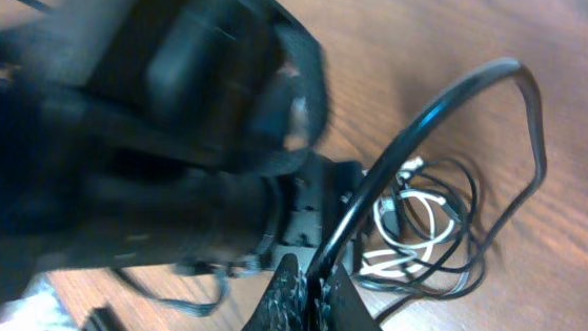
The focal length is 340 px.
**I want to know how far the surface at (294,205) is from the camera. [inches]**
7.3 inches

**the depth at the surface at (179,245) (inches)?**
5.2 inches

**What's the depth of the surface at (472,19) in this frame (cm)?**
39.3 centimeters

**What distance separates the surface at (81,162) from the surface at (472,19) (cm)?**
43.7 centimeters

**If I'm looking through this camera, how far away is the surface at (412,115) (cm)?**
39.3 centimeters

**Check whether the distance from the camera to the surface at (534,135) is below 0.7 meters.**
yes

